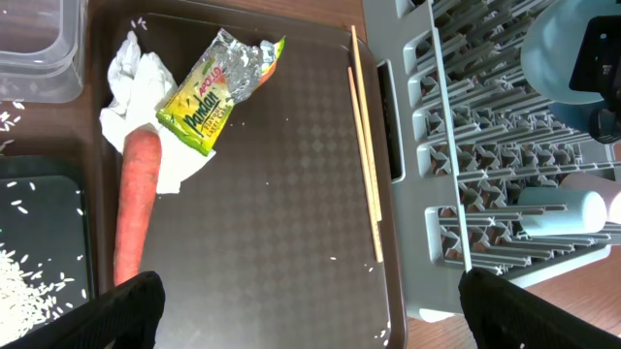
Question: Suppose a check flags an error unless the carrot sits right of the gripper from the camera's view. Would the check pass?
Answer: no

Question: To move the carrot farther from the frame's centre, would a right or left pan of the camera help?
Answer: right

